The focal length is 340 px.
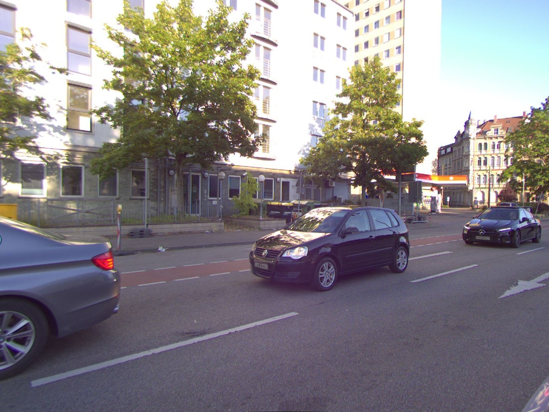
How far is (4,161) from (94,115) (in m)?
4.82

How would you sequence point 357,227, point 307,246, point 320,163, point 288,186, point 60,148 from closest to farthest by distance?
point 307,246
point 357,227
point 60,148
point 320,163
point 288,186

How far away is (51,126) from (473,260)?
18546 mm

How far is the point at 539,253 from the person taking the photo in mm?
9811

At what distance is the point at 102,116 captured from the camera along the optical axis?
15.0 meters

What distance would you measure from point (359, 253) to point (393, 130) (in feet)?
58.4

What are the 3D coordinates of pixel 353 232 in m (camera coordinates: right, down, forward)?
(1.52, 0.49, 6.44)

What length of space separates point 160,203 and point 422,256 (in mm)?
15453

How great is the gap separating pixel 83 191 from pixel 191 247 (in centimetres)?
911

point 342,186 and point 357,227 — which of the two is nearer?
point 357,227

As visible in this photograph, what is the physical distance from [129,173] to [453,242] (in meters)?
16.4

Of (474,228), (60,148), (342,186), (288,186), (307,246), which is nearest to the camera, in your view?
(307,246)

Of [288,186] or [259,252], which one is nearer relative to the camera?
[259,252]

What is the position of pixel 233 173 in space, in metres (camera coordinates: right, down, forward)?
(-2.80, -2.16, 23.49)

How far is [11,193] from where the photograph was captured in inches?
627

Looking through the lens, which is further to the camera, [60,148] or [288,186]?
[288,186]

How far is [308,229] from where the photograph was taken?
21.3 ft

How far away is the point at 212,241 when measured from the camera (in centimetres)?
1301

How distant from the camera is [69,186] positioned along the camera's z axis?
1747cm

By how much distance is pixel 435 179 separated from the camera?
131 ft

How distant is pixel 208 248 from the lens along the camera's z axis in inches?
466

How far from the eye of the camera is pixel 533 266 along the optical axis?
7.84 metres

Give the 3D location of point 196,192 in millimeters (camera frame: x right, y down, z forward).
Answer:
(-5325, -919, 23514)
